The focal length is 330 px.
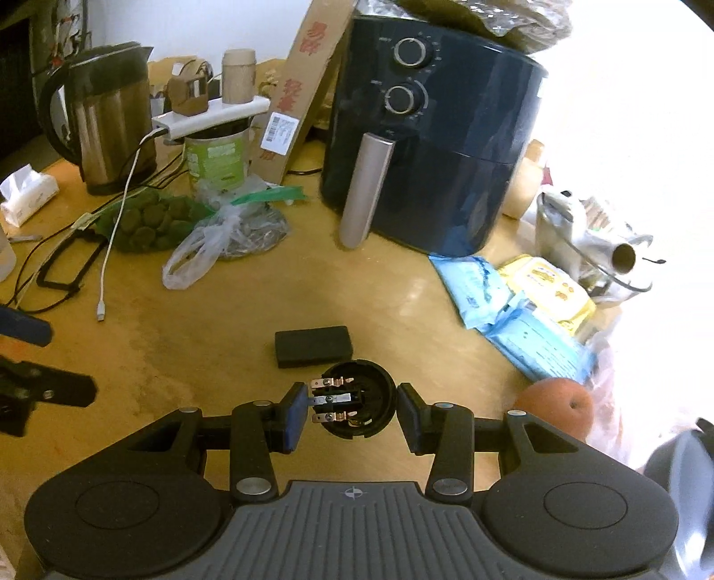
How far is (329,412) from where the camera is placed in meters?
0.144

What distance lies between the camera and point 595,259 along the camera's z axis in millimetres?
316

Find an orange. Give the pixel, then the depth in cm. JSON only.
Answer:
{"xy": [556, 411], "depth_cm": 23.3}

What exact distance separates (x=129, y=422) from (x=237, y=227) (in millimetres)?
249

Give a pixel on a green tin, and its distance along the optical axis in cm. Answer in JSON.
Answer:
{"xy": [217, 156], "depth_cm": 40.2}

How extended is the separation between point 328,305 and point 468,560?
32.3 cm

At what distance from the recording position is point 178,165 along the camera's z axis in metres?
0.524

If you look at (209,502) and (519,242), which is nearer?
(209,502)

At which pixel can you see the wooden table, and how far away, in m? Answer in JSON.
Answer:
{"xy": [201, 348], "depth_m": 0.294}

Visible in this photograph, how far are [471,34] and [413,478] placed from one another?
41.5 cm

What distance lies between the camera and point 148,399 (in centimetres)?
25.0

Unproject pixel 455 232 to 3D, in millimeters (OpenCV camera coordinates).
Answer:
(129, -98, 398)

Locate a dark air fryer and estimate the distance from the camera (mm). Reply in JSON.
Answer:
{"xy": [437, 147], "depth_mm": 322}

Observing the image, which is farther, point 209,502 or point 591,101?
point 591,101

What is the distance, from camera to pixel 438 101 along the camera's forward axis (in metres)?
0.284

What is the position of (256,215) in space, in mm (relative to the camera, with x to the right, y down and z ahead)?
(-124, -123, 408)

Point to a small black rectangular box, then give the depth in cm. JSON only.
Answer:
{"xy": [313, 346], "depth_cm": 29.6}

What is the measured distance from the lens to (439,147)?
32.2 centimetres

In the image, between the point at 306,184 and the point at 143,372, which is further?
the point at 306,184

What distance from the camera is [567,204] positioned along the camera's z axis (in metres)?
0.329

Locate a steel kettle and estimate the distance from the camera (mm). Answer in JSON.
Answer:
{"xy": [107, 121], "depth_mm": 372}

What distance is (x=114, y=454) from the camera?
54 mm

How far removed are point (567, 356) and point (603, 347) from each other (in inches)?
2.26
